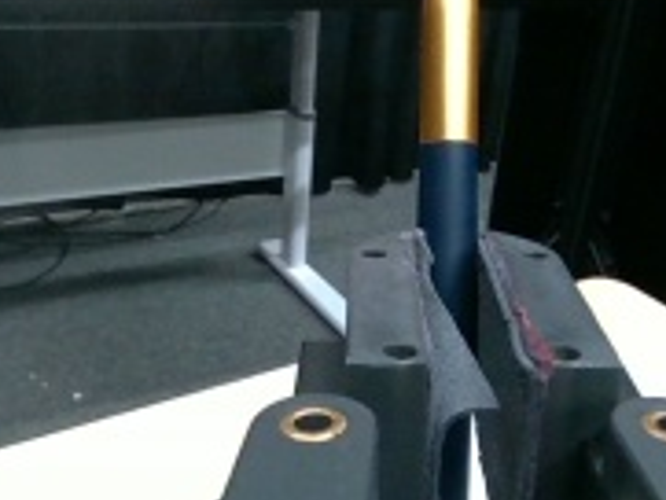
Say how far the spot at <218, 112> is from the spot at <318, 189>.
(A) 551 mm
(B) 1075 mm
A
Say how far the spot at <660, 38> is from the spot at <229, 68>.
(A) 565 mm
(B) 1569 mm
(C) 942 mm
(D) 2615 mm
C
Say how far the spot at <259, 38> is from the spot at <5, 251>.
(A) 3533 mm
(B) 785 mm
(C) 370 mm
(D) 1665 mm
B
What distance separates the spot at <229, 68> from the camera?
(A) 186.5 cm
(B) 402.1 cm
A
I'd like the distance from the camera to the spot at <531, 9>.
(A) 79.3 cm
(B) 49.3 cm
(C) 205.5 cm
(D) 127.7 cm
D
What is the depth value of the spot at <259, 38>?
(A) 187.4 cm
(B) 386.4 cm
A
